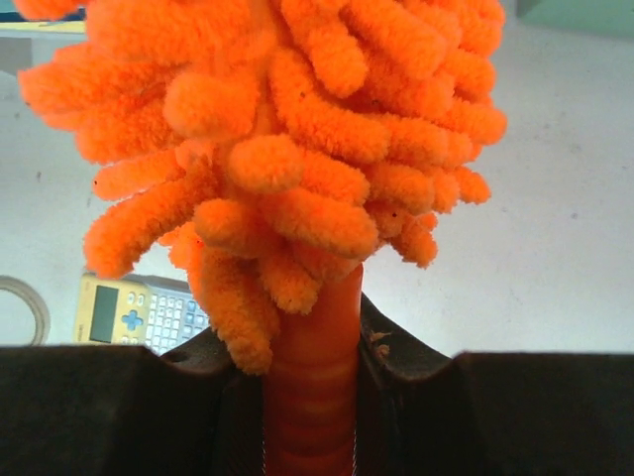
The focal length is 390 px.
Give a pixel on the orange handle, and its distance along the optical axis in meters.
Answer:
[312,377], 0.097 meters

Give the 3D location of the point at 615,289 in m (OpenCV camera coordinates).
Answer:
(0.330, 0.051, 0.427)

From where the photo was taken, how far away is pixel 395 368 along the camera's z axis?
7.3 cm

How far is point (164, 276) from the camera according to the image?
16.30 inches

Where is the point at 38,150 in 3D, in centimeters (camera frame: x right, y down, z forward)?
(-28.5, -9.4, 39.8)

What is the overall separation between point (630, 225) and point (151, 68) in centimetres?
51.1

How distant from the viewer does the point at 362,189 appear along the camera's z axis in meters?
0.07

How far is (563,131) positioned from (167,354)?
1.510 feet

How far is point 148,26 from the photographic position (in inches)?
2.36

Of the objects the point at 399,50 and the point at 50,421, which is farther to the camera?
the point at 399,50

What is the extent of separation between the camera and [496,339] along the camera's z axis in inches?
16.94

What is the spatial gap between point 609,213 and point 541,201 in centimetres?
7.7

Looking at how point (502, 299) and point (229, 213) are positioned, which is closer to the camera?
point (229, 213)

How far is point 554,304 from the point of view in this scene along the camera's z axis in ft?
1.40

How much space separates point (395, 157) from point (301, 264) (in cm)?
3.0

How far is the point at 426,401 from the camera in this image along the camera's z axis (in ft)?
0.15

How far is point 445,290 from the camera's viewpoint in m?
0.42
